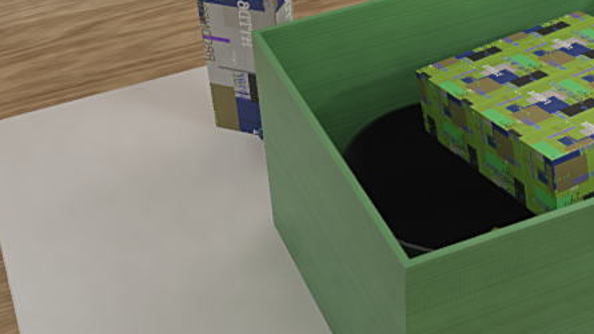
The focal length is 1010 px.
Measured from the camera, the farther of the box located at (x=578, y=110) and the spot at (x=346, y=14) is the spot at (x=346, y=14).
In camera coordinates, the spot at (x=437, y=154) has a depth of 956 mm.
Comparing the spot at (x=411, y=322) and the spot at (x=7, y=243), the smaller distance from the camera belongs to the spot at (x=411, y=322).
The box located at (x=578, y=110) and the spot at (x=437, y=154) are 228 mm apart.
